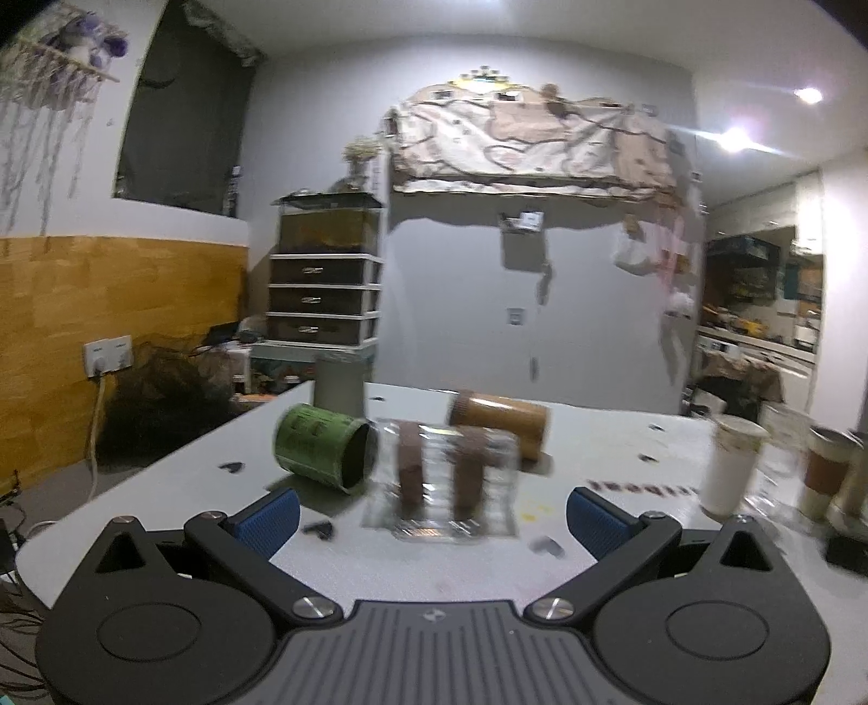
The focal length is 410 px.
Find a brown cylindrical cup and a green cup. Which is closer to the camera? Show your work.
Brown cylindrical cup: at (525, 420), depth: about 47.1 cm
Green cup: at (324, 446), depth: about 35.9 cm
Compare the depths: 35.9 < 47.1
Closer to the camera: green cup
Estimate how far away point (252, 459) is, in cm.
43.5
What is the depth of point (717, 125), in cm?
129.2
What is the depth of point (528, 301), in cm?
130.2
